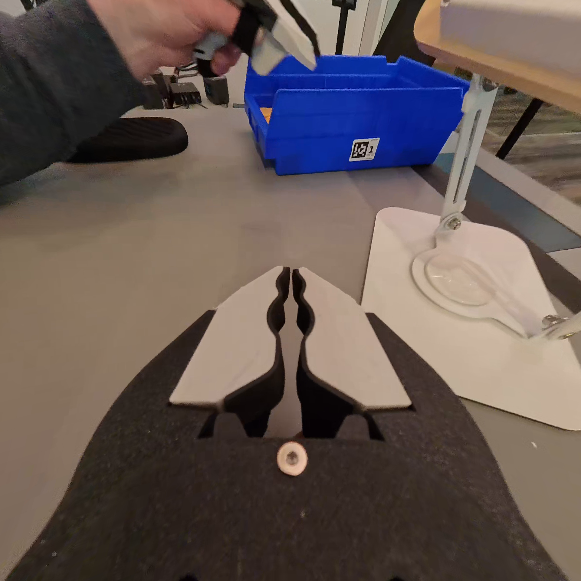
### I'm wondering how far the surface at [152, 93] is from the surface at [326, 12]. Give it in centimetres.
Around 472.9 centimeters.

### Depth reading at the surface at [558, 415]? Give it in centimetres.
Depth: 16.6 centimeters.

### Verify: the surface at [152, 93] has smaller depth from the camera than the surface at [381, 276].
No.

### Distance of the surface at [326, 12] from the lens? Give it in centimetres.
It's 356.3 centimeters away.

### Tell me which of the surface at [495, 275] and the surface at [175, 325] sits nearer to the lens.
The surface at [175, 325], by the look of it.

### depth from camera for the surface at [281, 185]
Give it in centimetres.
Somewhere near 34.5 centimeters.

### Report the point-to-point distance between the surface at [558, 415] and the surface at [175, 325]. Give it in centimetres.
It comes to 28.4 centimeters.

